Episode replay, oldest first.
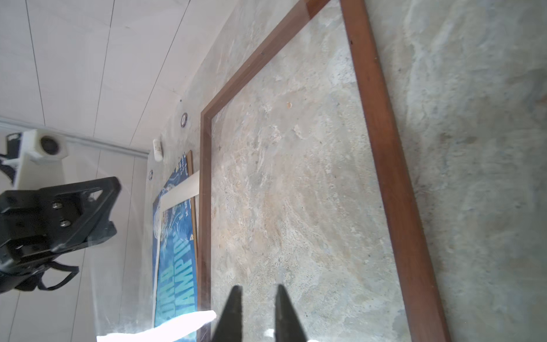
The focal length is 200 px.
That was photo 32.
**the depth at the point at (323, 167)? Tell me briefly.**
8.5 inches.

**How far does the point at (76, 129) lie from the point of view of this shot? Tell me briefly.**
Maybe 27.3 inches.

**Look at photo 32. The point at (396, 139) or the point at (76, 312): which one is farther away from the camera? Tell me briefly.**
The farther one is the point at (76, 312).

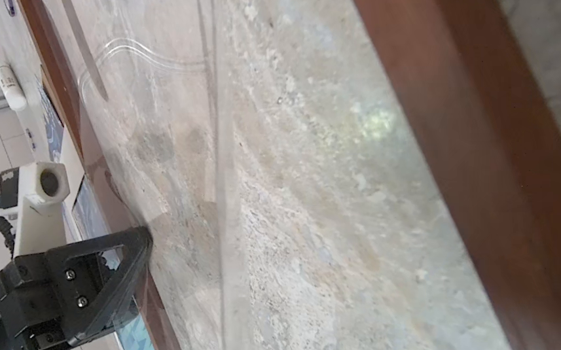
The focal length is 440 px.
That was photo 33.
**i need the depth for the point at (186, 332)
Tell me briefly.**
The point at (186, 332) sits about 12.5 inches away.

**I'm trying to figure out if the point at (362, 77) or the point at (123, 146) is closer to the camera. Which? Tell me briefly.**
That would be the point at (362, 77).

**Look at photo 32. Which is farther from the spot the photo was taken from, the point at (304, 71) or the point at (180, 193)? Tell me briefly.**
The point at (180, 193) is the farther one.

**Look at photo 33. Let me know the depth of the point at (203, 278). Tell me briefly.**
The point at (203, 278) sits about 10.0 inches away.

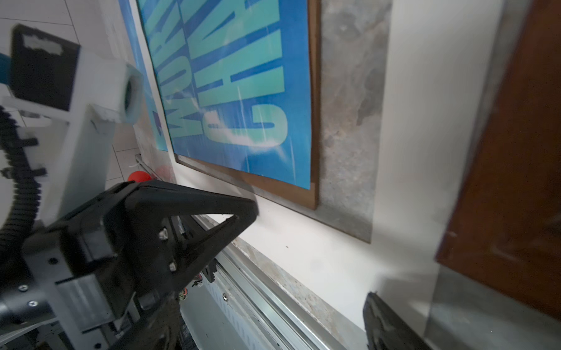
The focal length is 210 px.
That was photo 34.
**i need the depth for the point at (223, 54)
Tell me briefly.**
Around 5.3 inches.

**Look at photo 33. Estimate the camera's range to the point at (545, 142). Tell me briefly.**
Close to 3.1 inches.

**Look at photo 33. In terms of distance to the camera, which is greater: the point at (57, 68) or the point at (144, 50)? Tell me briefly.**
The point at (57, 68) is deeper.

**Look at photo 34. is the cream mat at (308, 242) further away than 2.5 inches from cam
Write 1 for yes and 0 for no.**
1

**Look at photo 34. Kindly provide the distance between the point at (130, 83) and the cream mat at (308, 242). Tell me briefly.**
My estimate is 5.2 inches.

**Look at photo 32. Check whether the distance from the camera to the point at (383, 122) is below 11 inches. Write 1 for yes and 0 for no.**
1

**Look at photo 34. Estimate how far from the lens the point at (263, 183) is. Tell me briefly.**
The camera is 5.6 inches from the point at (263, 183).

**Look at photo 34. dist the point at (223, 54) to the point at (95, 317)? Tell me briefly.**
I get 5.9 inches.

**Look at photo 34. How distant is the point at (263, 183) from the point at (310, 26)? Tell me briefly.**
That's roughly 3.4 inches.

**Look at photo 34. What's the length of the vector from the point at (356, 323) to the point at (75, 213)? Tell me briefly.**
6.3 inches or so.

